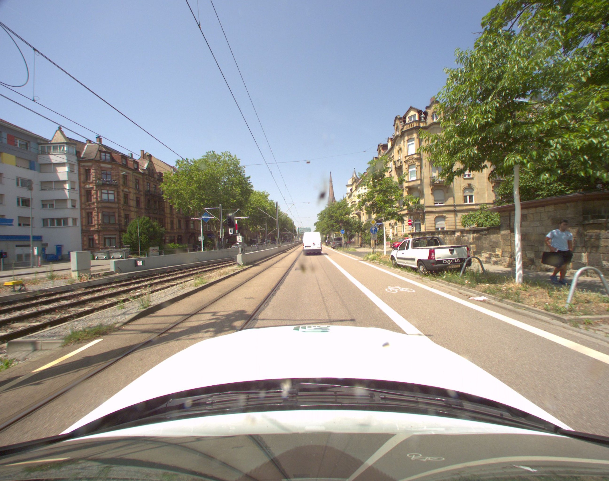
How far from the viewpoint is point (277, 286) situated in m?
7.79

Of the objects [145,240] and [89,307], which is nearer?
[89,307]

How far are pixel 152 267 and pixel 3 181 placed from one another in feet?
111

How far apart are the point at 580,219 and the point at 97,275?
70.2ft

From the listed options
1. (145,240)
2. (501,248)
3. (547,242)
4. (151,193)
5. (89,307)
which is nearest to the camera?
(547,242)

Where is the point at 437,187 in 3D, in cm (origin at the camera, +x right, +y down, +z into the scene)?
(1752, -695, 3109)

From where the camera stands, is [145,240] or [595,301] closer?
[595,301]

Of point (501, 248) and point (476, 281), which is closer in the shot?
point (476, 281)

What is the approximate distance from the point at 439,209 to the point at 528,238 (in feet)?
79.9

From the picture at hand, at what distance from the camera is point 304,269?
484 inches

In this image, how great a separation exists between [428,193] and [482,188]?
744cm

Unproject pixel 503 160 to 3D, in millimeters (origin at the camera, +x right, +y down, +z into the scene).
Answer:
(4195, -1660, 4905)

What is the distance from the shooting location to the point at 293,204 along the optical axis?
1255 inches

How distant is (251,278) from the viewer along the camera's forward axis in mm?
9567

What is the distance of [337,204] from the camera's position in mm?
34036

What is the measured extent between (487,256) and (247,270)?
12.2 meters

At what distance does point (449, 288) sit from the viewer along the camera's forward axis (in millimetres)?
6975

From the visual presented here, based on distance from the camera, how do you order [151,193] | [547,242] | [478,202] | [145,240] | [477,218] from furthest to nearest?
[151,193], [145,240], [478,202], [477,218], [547,242]

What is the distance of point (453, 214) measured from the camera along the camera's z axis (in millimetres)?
31102

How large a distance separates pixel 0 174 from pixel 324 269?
47.5m

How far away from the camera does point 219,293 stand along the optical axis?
7.00 meters

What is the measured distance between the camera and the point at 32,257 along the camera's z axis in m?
33.8

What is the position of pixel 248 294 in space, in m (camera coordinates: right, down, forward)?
(-1.74, 1.59, 6.62)
